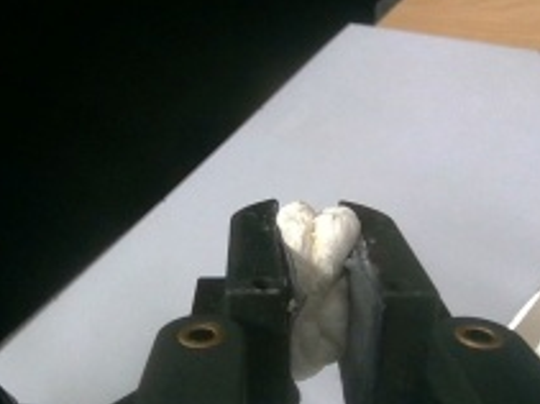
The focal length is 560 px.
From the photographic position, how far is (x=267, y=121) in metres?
0.50

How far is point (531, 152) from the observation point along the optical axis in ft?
1.10

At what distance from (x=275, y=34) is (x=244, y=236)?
78.3cm

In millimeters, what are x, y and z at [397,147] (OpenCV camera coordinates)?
(90, -39, 397)

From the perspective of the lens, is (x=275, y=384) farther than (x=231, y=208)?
No

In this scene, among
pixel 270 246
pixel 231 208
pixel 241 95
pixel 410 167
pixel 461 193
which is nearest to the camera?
pixel 270 246

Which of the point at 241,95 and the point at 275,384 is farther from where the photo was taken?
the point at 241,95

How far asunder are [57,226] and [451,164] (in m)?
0.53

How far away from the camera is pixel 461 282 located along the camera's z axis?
0.30 m

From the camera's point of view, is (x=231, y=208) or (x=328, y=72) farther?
(x=328, y=72)

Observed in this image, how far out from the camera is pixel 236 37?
0.80 m

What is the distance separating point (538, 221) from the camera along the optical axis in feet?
1.00

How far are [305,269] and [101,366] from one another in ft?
1.11

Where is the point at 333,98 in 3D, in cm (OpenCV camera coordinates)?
(5.4, -8.7, 47.5)

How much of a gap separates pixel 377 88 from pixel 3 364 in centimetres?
38.2

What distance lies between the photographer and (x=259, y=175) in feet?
1.48

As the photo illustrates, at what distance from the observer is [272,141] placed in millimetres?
474

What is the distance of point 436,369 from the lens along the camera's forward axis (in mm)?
70

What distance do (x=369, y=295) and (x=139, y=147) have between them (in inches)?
27.64

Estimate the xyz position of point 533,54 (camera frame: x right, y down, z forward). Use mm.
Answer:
(182, -102, 392)

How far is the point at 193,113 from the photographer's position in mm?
783

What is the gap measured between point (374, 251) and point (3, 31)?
66.5 centimetres

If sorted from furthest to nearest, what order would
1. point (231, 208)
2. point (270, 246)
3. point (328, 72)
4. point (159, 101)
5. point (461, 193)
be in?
point (159, 101)
point (328, 72)
point (231, 208)
point (461, 193)
point (270, 246)
